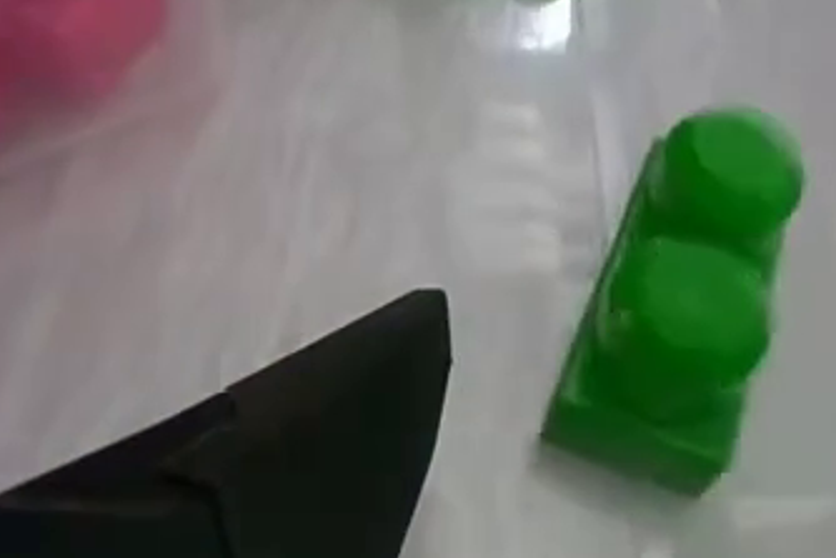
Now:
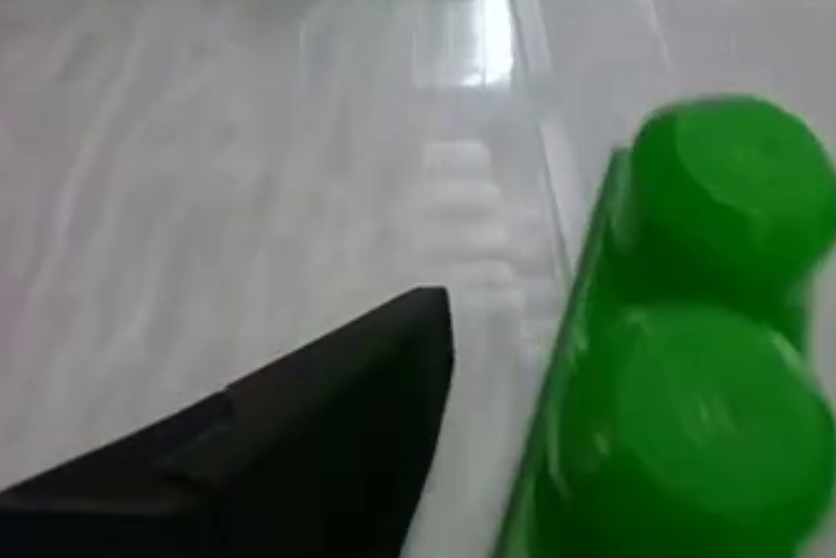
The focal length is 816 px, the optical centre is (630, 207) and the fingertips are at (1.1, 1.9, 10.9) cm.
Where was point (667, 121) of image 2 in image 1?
[689, 126]
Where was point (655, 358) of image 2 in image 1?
[665, 268]
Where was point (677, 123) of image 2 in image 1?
[695, 129]
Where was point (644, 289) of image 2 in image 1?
[666, 226]
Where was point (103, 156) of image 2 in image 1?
[304, 119]
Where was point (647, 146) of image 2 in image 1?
[675, 143]
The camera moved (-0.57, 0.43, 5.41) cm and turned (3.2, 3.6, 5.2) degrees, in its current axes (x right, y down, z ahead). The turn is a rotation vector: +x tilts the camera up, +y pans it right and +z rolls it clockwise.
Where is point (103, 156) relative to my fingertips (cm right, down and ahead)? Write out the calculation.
Match in image 1: (304, 119)
Lens distortion: small
With the camera's turn undone = (304, 119) rotated by (-3.2, -3.6, -5.2) degrees = (239, 196)
Disparity in x = 239 - 103 = 136 px
Pixels from centre = 239 - 630 = -391 px
Depth = (focal length * move right - pixels from centre * move ahead) / disparity = (816 * (-0.57) - (-391) * 5.41) / 136 = (-465.12 - (-2115.31)) / 136 = 1650.19 / 136 = 12.1 cm
Right of the camera = (x - centre x) * depth / focal length = (103 - 630) * 12.1 / 816 = -7.8 cm
Down from the camera = (y - centre y) * depth / focal length = (156 - 207) * 12.1 / 816 = -0.8 cm
Offset = (right, down, depth) - fingertips = (-7.8, -0.8, 12.1) - (1.1, 1.9, 10.9) = (-8.9, -2.7, 1.2) cm
Between the fingers? no
